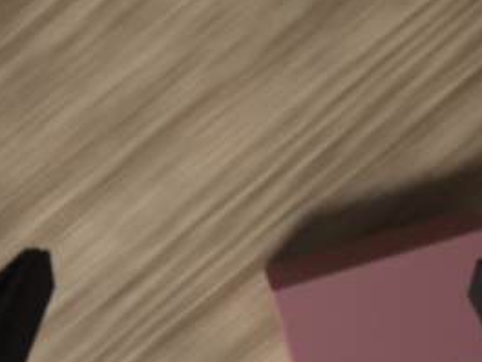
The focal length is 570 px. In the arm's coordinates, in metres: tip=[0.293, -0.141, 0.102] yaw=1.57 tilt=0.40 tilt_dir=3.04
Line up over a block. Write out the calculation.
Block: at (384, 309)
Where the gripper would land: (231, 182)
Offset right in the picture: about 0.062 m
Offset up in the picture: about -0.048 m
Picture right, in the arm's axes = (cos(yaw), sin(yaw)) = (cos(1.57), sin(1.57)) = (0.001, 1.000)
Picture up, in the arm's axes = (-sin(yaw), cos(yaw)) = (-1.000, 0.001)
Move = offset right * picture right + offset up * picture up = 0.062 * (0.001, 1.000) + (-0.048) * (-1.000, 0.001) = (0.048, 0.062) m
New position = tip + move = (0.293, -0.141) + (0.048, 0.062) = (0.341, -0.079) m
Distance to move = sqrt(0.048^2 + 0.062^2) = 0.078 m
Lined up to begin with (within 0.02 m)? 0.078 >= 0.02, so no
